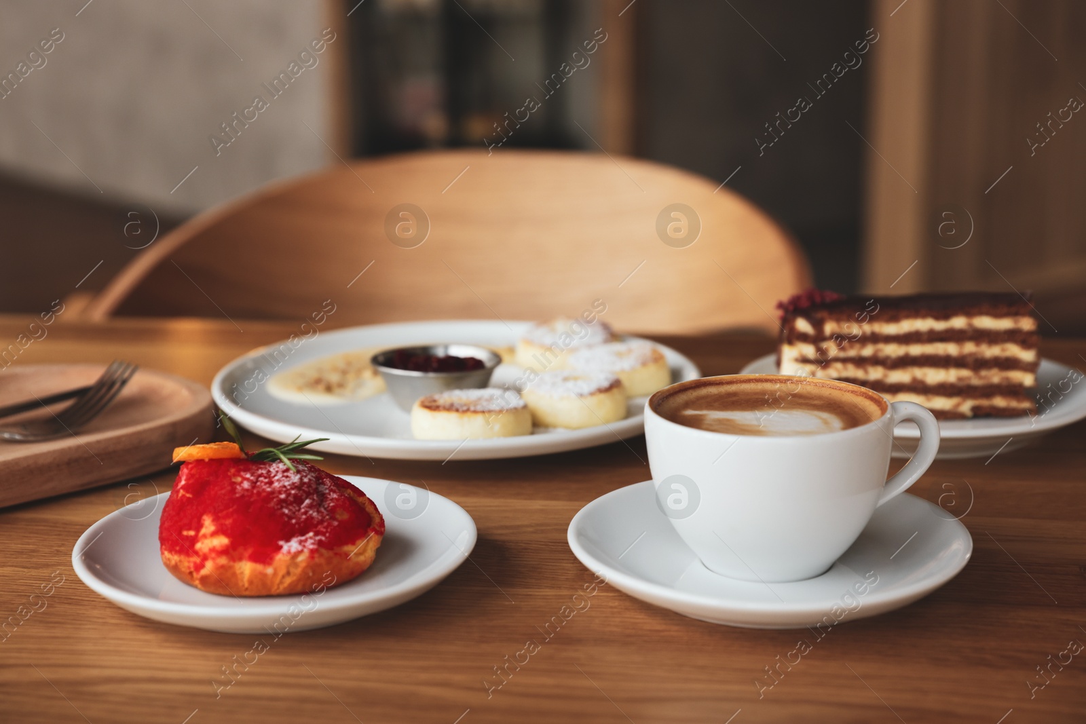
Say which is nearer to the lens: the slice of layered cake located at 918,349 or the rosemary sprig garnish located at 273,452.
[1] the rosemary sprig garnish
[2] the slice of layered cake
1
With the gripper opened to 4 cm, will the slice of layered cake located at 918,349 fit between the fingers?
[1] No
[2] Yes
1
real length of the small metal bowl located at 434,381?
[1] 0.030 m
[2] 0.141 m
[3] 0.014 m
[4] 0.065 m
4
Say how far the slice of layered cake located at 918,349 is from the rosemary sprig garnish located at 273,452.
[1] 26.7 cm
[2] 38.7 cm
2
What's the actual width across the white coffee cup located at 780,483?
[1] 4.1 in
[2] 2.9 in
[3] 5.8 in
1
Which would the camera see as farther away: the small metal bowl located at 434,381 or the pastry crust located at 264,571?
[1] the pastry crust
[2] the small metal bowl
2
